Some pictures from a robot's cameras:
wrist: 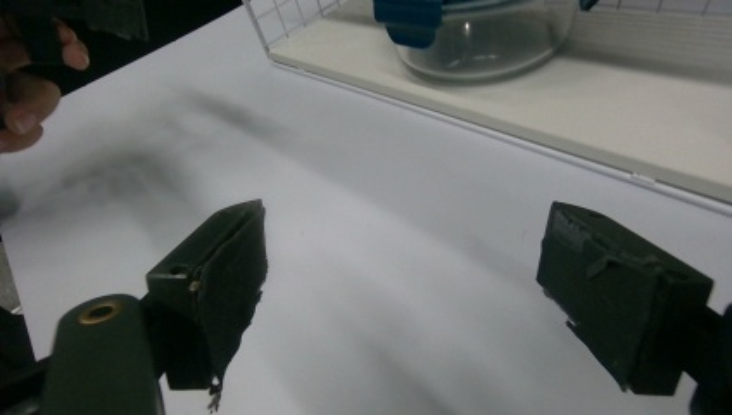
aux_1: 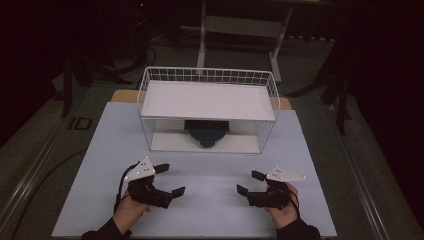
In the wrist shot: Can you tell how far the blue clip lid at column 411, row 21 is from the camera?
approx. 217 millimetres

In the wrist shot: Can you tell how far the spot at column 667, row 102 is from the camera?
approx. 205 millimetres

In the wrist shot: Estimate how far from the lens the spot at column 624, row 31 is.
approx. 259 millimetres

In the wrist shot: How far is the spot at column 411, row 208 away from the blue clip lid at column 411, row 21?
approx. 108 millimetres

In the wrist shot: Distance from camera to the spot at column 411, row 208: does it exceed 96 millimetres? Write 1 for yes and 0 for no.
1

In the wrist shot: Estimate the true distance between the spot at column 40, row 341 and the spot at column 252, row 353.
approx. 133 millimetres

